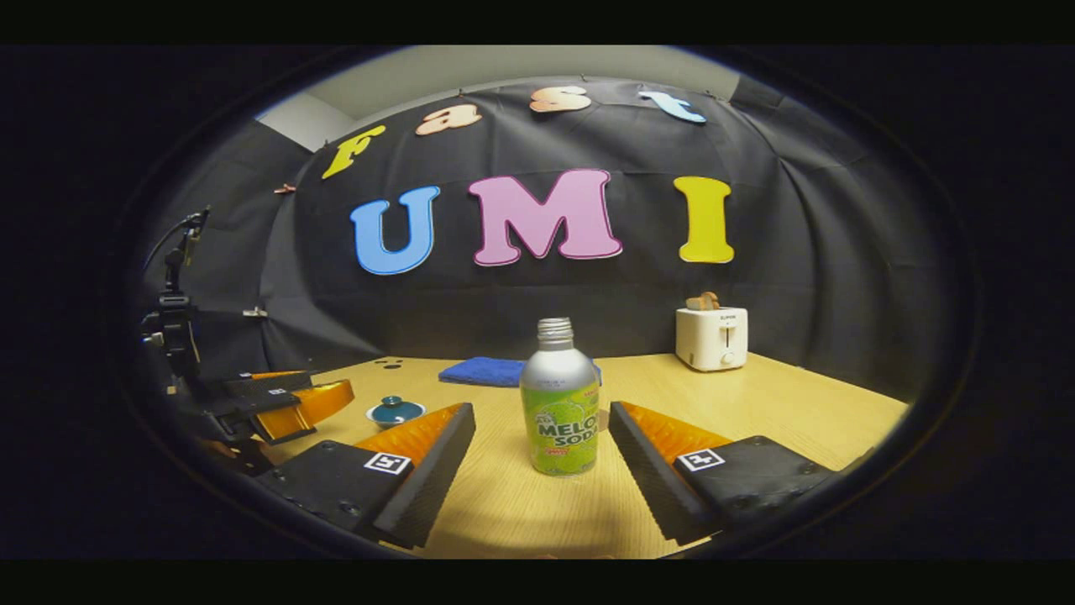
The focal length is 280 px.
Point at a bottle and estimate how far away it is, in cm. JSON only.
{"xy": [560, 403], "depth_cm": 20.0}
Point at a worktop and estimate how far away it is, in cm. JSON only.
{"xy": [756, 403], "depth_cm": 30.5}
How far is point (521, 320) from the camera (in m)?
0.742
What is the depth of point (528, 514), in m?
0.176
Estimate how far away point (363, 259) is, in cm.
73.9
